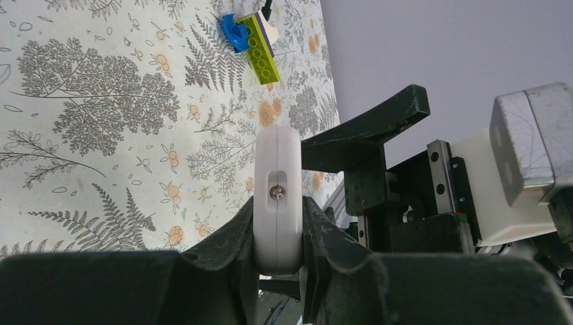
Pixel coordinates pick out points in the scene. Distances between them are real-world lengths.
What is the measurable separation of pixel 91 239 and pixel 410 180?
239mm

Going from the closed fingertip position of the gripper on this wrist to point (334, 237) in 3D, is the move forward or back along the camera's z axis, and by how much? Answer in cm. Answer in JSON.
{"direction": "back", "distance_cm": 5.6}

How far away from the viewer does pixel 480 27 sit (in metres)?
0.620

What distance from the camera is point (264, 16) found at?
447mm

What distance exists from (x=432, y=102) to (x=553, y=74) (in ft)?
0.750

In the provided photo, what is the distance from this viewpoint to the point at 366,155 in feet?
0.708

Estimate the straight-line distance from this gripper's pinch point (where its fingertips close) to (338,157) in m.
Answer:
0.084

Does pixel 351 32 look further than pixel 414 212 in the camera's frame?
Yes

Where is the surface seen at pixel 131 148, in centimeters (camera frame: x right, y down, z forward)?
(-13.8, -1.5, 25.4)

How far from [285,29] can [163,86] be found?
32.3 cm

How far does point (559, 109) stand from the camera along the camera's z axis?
0.362ft

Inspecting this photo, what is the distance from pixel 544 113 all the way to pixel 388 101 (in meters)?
0.082

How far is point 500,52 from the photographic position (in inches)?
24.36

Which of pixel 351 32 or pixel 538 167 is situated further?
pixel 351 32

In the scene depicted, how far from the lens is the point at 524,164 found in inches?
4.34

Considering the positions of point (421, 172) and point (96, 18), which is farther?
point (96, 18)

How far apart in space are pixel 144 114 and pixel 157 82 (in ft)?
0.122

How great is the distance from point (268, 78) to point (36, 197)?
12.75 inches

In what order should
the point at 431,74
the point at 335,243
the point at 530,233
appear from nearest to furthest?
the point at 335,243 < the point at 530,233 < the point at 431,74

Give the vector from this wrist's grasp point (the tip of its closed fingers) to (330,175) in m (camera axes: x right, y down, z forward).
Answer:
(0.107, 0.006, 0.559)

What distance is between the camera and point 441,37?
2.150ft

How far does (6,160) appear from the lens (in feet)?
0.591

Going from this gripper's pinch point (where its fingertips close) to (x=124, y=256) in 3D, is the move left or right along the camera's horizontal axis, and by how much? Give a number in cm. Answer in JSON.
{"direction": "left", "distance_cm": 1.7}

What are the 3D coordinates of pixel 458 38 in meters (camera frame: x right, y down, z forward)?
(0.381, -0.282, 0.642)

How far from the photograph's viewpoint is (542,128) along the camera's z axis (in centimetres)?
11.1

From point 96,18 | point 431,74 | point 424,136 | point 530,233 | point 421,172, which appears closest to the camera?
point 530,233

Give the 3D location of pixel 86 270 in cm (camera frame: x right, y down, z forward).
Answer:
(-2.3, 1.2, 3.3)
